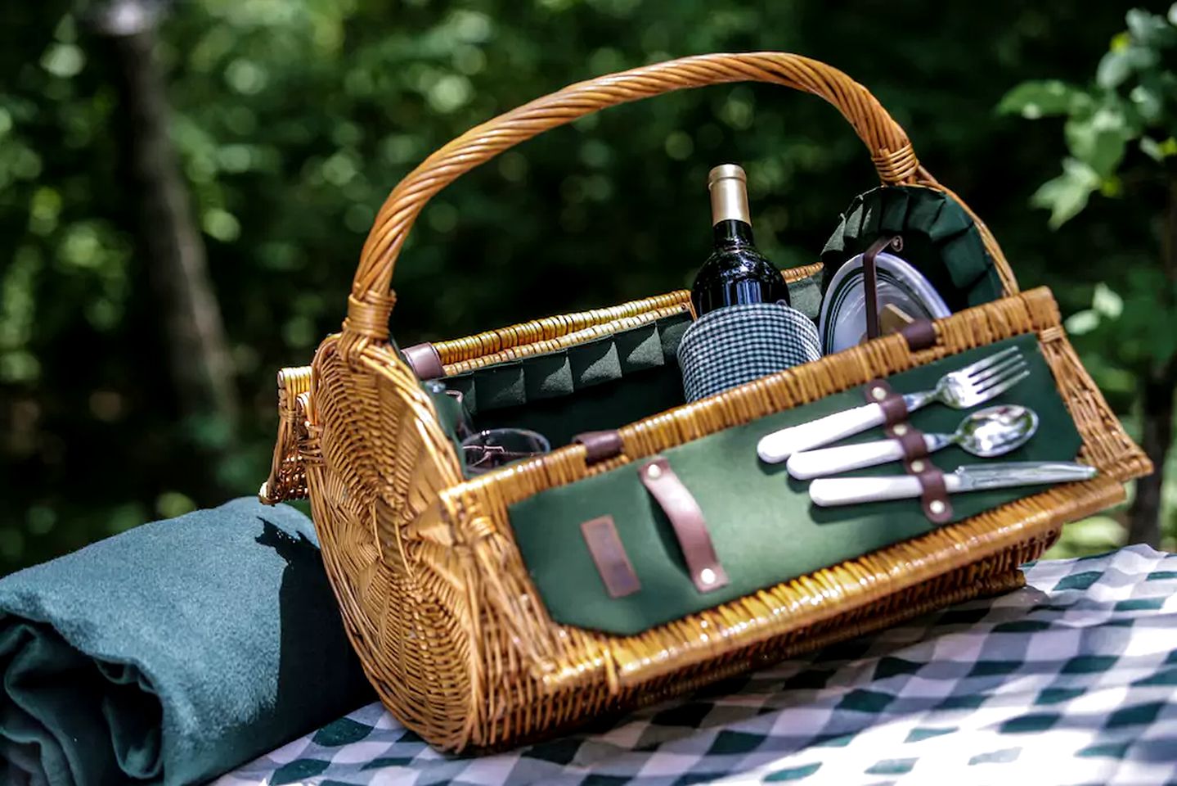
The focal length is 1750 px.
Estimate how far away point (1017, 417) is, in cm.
119.4
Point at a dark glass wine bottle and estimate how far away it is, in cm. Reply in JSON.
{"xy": [734, 251], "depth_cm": 139.1}
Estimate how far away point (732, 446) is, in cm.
116.7
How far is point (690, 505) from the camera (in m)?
1.136
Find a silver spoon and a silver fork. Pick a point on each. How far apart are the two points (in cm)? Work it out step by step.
Silver spoon: pixel (967, 435), depth ~ 118.7 cm
Silver fork: pixel (871, 415), depth ~ 117.9 cm
Offset across the image ~ 6.7 cm
Depth offset = 118.7 - 117.9 = 0.8 cm
Total distance = sqrt(offset across the image**2 + depth offset**2) = sqrt(6.7**2 + 0.8**2) = 6.7 cm
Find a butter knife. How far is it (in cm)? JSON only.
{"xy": [951, 482], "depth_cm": 117.0}
